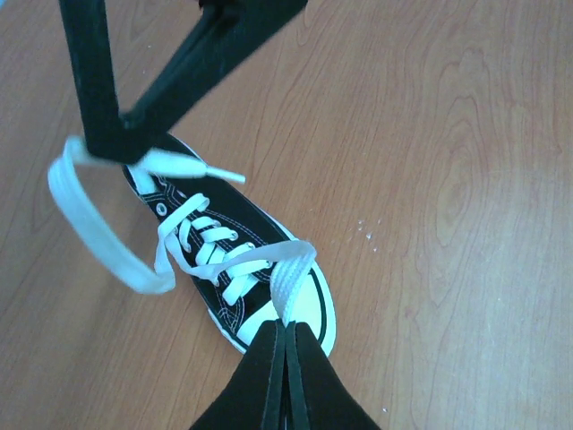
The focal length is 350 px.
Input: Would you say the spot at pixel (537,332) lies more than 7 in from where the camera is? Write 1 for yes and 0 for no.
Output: 1
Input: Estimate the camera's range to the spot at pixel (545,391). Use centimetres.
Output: Estimated at 25.9 cm.
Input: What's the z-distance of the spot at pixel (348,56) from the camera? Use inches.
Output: The camera is 14.7 in from the spot at pixel (348,56).
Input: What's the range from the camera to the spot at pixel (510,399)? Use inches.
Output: 10.2 in from the camera.
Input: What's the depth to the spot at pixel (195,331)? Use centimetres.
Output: The depth is 29.3 cm.
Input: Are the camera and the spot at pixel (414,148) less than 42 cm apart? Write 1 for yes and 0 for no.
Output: 1
